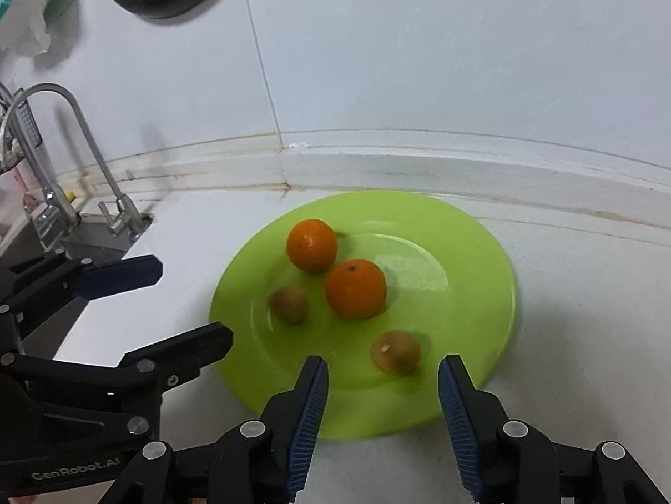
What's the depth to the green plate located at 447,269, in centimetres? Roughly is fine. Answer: 25
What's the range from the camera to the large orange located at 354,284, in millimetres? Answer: 212
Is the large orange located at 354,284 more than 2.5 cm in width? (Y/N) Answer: Y
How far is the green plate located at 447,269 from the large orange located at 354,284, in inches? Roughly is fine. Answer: 3
